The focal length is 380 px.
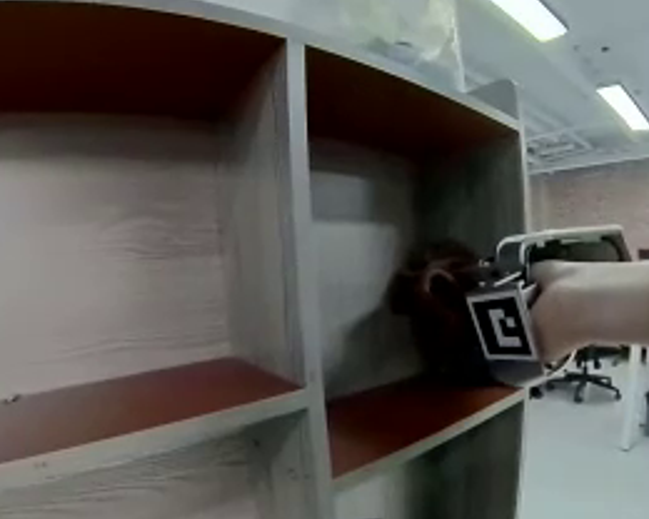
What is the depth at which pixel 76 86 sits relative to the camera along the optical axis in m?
0.233

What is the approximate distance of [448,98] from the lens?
0.295 meters

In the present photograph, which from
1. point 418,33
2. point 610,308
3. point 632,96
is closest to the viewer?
point 610,308

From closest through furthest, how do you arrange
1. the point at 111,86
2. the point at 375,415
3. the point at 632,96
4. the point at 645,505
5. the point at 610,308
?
the point at 610,308, the point at 111,86, the point at 375,415, the point at 645,505, the point at 632,96

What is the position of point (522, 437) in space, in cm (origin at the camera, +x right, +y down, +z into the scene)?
(22.1, 19.4, 35.0)

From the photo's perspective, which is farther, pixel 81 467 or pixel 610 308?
pixel 610 308

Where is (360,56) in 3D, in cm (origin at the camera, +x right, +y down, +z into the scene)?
(2.1, -13.6, 24.4)

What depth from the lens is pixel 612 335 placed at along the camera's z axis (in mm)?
195

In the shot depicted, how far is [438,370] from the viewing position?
1.390ft

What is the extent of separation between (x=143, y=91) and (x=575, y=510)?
2185 mm

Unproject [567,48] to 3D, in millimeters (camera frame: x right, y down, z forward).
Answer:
(1827, -1754, 2520)

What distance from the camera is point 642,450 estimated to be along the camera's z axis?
1.675 metres

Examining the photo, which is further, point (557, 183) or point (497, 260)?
point (557, 183)

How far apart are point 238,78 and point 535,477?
91.25 inches

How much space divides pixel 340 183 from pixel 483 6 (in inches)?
102.92

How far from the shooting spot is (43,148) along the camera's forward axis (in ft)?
0.838

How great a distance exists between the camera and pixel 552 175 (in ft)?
14.392

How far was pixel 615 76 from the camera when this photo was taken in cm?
272.4

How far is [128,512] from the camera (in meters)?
0.251

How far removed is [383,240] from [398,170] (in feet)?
0.287

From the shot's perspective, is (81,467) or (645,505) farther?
(645,505)

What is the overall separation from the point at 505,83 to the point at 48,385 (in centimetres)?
50.6

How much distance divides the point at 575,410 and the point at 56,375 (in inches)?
129.94
